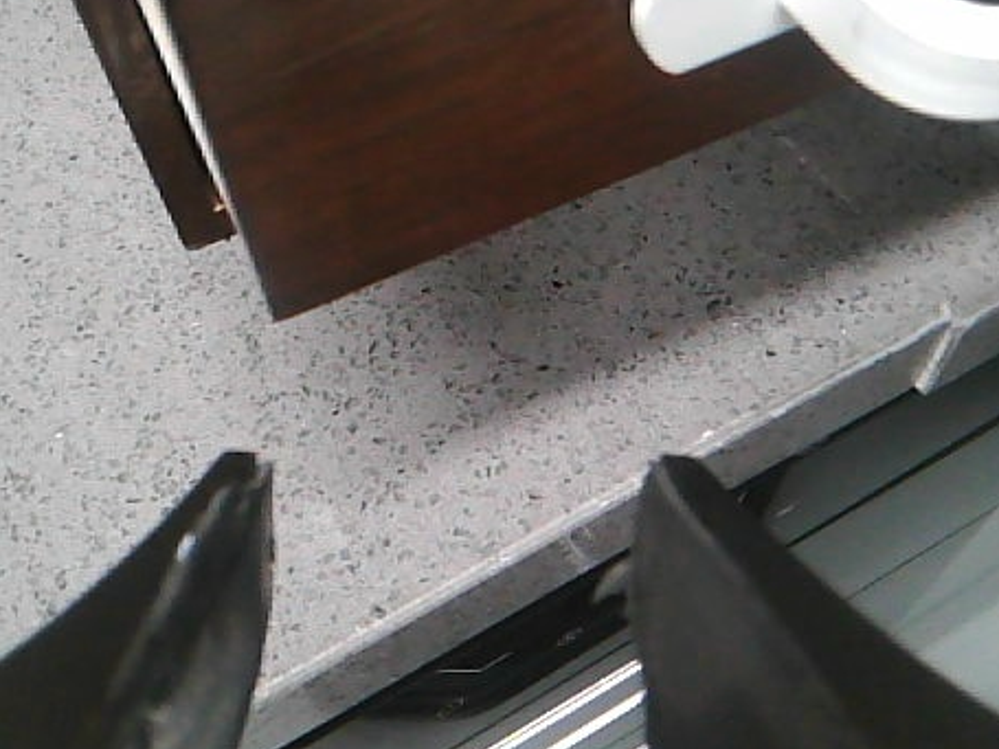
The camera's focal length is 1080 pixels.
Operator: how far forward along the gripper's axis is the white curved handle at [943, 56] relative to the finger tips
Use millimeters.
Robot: ~27 mm
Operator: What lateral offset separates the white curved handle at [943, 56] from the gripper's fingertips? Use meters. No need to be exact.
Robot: right 0.06 m
